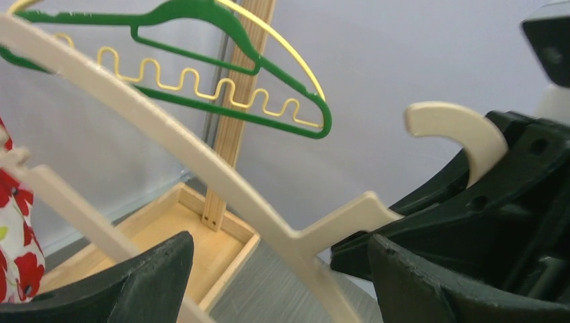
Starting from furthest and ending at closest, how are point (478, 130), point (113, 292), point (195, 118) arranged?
point (195, 118)
point (478, 130)
point (113, 292)

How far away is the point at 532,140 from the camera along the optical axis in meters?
0.117

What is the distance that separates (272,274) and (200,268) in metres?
0.145

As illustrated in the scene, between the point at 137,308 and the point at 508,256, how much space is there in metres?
0.154

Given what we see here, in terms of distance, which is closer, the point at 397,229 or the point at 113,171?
the point at 397,229

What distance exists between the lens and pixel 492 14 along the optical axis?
40.9 centimetres

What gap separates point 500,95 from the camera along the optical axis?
0.439m

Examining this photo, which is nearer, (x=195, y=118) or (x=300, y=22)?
(x=300, y=22)

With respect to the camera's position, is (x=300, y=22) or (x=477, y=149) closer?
(x=477, y=149)

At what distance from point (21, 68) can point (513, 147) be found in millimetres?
534

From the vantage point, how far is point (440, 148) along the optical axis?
516 millimetres

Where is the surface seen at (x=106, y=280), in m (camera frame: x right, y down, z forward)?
(-0.046, 0.030, 0.074)

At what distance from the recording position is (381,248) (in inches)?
4.11

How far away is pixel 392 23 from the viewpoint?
0.472 meters

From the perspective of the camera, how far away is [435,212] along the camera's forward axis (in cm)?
13.6

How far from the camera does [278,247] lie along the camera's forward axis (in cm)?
17.2

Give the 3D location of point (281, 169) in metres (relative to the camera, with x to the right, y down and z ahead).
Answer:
(-0.008, 0.014, 0.719)

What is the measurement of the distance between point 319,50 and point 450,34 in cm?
21.8

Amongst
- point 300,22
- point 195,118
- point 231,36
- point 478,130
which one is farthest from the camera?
point 195,118

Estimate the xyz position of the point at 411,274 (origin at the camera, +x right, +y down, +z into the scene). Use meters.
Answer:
(0.036, 0.031, 0.082)

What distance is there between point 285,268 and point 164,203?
295 mm

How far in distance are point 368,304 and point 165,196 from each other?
499 millimetres

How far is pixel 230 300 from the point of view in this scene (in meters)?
0.528
